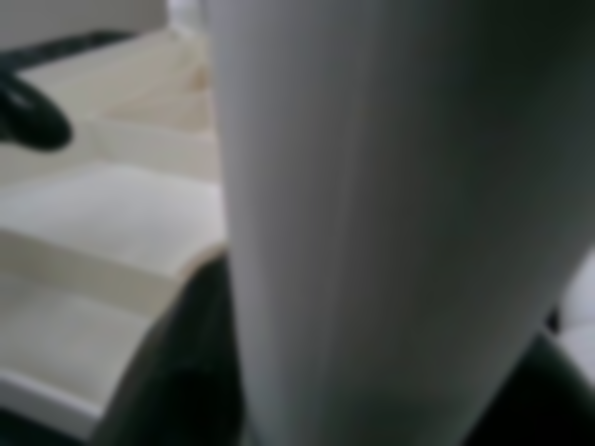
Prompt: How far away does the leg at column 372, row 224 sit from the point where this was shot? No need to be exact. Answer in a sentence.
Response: The depth is 48 millimetres.

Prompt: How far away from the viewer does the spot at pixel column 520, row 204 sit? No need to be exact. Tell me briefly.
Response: 47 millimetres.

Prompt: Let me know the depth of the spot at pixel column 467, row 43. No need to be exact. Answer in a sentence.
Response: The camera is 39 millimetres from the spot at pixel column 467, row 43.

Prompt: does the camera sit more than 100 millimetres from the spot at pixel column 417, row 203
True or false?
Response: false

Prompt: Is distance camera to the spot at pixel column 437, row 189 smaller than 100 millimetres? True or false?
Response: true

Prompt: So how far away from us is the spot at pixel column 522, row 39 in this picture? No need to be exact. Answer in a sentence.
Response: I'd say 39 millimetres.

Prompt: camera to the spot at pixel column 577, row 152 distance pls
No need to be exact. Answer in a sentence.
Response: It's roughly 45 millimetres from the lens.

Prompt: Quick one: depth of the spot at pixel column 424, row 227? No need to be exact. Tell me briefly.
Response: Approximately 48 millimetres.

